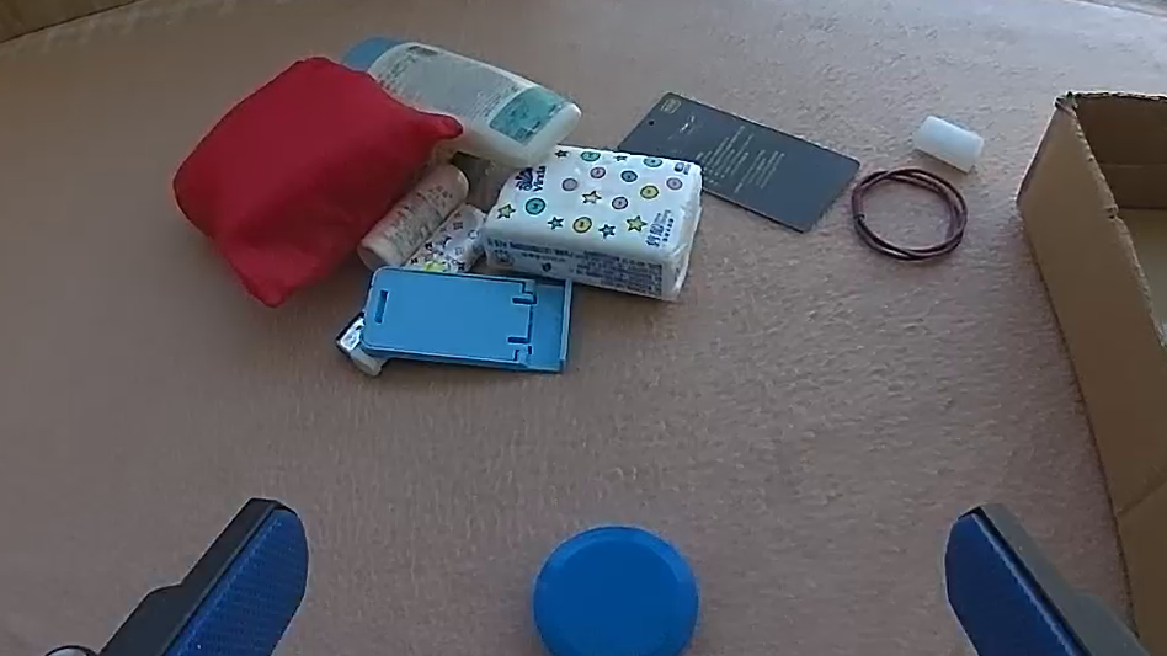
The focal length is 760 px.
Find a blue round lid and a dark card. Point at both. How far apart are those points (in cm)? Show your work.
Blue round lid: at (617, 592), depth ≈ 21.4 cm
Dark card: at (760, 170), depth ≈ 32.5 cm
Offset across the image ≈ 15.4 cm
Depth offset = 32.5 − 21.4 = 11.1 cm
Straight-line distance = √(offset across the image² + depth offset²) = √(15.4² + 11.1²) = 19.0 cm
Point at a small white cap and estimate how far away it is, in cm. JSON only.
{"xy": [938, 137], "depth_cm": 32.2}
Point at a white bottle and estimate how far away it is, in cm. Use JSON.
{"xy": [513, 120], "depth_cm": 29.4}
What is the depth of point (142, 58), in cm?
42.5
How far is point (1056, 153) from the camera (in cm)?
26.0
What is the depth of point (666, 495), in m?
0.24
